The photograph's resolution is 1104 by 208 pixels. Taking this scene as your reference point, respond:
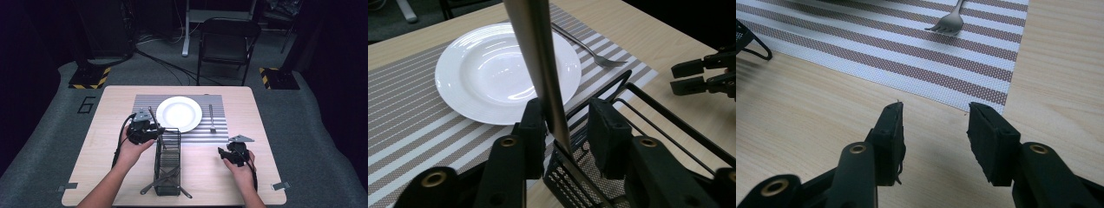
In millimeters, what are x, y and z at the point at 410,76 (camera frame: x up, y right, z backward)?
(44, -221, -294)

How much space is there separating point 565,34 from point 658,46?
200 millimetres

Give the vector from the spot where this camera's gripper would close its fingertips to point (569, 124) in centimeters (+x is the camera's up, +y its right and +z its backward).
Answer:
(-2.3, 1.6, -15.7)

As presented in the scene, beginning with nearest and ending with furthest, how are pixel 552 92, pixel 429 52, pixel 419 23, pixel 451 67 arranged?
pixel 552 92, pixel 451 67, pixel 429 52, pixel 419 23

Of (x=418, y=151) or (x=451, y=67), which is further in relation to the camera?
(x=451, y=67)

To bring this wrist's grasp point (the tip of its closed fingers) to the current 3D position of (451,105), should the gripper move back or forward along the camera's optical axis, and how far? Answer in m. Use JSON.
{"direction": "forward", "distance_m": 0.116}

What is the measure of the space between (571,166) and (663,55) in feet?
1.246

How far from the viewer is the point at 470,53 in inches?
11.69

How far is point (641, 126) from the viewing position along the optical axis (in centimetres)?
27.8

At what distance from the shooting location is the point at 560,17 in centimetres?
42.6

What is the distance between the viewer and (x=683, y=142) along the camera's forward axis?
267 mm

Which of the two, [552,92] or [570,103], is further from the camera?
[570,103]

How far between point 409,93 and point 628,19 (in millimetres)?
468

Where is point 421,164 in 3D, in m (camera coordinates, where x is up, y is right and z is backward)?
(-0.072, -0.153, -0.219)

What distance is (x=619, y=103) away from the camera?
29.8cm

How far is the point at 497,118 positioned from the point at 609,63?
0.738 feet

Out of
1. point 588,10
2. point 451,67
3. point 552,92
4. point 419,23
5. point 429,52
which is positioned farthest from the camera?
point 419,23

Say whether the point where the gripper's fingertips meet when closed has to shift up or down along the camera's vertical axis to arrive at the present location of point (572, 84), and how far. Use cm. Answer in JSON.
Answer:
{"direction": "up", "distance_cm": 3.4}

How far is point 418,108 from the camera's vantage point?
262 millimetres

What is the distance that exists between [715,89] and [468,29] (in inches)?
16.63

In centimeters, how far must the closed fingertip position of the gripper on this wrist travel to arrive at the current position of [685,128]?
8.4

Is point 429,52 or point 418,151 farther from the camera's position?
point 429,52

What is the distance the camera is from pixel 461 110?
226mm

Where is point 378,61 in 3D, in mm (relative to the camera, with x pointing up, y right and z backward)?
(70, -284, -307)

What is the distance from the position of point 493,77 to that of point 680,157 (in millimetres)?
292

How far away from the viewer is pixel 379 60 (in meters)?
0.309

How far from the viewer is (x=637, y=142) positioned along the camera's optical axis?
0.069 meters
